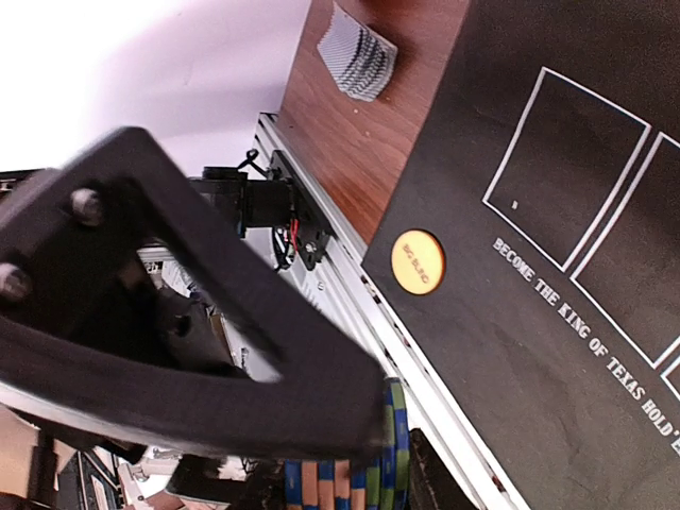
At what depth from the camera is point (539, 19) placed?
0.546 feet

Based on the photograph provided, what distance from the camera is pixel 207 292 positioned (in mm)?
65

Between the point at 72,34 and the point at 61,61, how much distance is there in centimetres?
4.6

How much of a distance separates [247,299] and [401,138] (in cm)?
26.9

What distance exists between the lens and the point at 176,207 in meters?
0.067

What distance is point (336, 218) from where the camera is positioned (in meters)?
0.401

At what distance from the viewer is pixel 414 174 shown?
27.6cm

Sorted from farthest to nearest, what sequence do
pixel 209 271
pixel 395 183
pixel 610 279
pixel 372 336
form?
pixel 372 336 > pixel 395 183 > pixel 610 279 > pixel 209 271

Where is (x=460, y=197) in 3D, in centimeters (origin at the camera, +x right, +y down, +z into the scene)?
(8.1, -3.9, 24.3)

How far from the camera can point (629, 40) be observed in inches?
4.91

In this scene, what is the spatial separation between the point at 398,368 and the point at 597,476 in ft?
0.659

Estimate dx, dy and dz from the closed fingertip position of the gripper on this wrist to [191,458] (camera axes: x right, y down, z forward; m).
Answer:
(-0.062, 0.026, 0.025)

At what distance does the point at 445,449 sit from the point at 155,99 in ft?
2.018

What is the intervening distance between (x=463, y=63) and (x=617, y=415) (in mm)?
246

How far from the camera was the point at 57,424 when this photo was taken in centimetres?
6.7

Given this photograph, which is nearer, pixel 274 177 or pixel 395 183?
pixel 395 183

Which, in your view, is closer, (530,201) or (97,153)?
(97,153)

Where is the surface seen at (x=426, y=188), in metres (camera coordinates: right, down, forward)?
(0.062, -0.048, 0.267)

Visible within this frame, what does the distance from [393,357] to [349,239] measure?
13.0 cm

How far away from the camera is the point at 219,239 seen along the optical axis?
0.217 ft

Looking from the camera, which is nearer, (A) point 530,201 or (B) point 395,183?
(A) point 530,201

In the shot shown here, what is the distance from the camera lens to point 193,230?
6.5cm

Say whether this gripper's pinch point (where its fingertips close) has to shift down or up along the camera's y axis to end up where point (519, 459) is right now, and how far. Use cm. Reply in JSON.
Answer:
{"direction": "down", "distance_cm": 8.5}

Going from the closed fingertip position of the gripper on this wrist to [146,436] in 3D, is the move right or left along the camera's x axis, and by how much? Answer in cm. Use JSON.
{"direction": "left", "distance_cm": 3.1}

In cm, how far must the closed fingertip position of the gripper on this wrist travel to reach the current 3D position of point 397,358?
23.7

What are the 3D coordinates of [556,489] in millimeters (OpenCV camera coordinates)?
(136, 153, 171)

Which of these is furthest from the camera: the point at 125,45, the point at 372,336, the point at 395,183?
the point at 125,45
